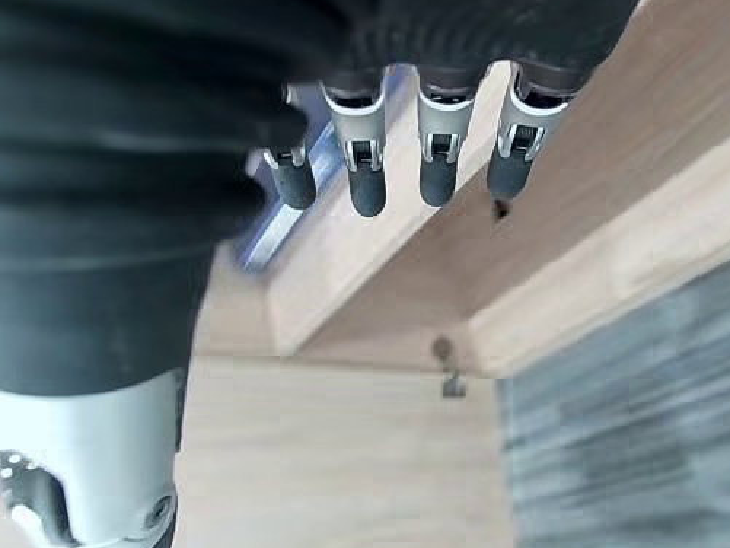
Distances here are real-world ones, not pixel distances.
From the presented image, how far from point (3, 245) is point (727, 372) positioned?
0.709 meters

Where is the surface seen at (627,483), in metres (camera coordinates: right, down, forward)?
(0.353, 0.283, 0.618)

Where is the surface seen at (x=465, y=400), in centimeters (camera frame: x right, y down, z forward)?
(15.8, 20.1, 72.5)

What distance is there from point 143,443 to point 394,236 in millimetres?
321

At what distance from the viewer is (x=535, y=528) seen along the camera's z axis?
69.7cm

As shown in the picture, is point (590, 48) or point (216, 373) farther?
point (216, 373)

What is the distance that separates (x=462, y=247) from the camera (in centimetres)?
80.8

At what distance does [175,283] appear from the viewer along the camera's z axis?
0.213 ft

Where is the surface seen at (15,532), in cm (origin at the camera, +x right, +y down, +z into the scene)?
(-26.2, 19.4, 32.3)

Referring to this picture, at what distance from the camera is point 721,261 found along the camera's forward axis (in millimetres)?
562

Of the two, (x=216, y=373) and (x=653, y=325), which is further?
(x=653, y=325)

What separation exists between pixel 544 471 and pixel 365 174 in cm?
68.7

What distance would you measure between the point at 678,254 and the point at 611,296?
0.089m

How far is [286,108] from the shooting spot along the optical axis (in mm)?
69

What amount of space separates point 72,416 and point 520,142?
13.9cm

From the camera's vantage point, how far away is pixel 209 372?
0.458m

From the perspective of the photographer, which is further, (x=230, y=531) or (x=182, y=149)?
(x=230, y=531)

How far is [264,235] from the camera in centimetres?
49.5

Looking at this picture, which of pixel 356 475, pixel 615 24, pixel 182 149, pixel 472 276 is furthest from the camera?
pixel 472 276

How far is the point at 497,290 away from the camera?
29.48 inches

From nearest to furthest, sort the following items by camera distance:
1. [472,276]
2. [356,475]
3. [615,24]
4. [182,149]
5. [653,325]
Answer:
[182,149]
[615,24]
[356,475]
[653,325]
[472,276]

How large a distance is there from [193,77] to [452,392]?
0.707 m

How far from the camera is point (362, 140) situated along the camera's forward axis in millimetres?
160
